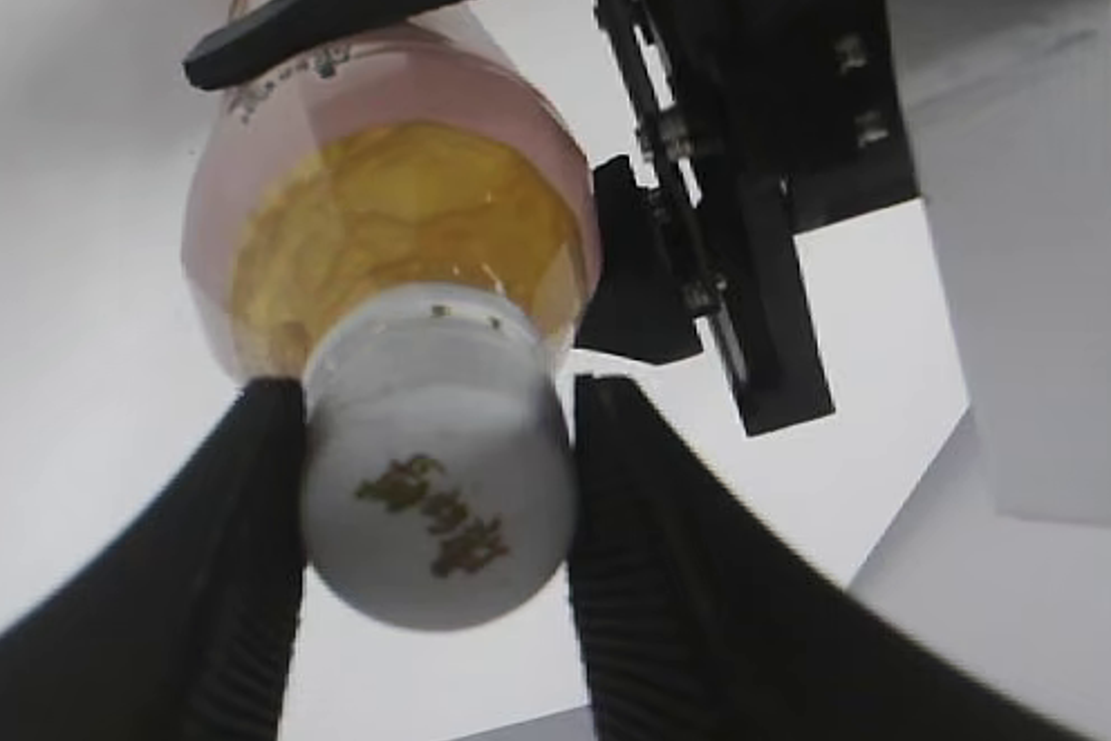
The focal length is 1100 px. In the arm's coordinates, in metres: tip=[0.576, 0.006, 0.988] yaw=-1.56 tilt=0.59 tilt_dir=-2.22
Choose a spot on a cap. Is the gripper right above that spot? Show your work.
Cap: at (437, 469)
Spot straight below the gripper: (442, 470)
Error right in the picture ≈ -0.004 m
Error up in the picture ≈ 0.013 m
Picture right, in the arm's axes = (cos(yaw), sin(yaw)) = (cos(-1.56), sin(-1.56)) = (0.011, -1.000)
Picture up, in the arm's axes = (-sin(yaw), cos(yaw)) = (1.000, 0.011)
Move = error right · picture right + error up · picture up = -0.004 · (0.011, -1.000) + 0.013 · (1.000, 0.011) = (0.013, 0.004) m
Target = tip + move = (0.576, 0.006) + (0.013, 0.004) = (0.589, 0.010) m
Distance to move = √(0.013² + 0.004²) = 0.014 m
Lined up (within 0.02 m)? 0.014 < 0.02, so yes
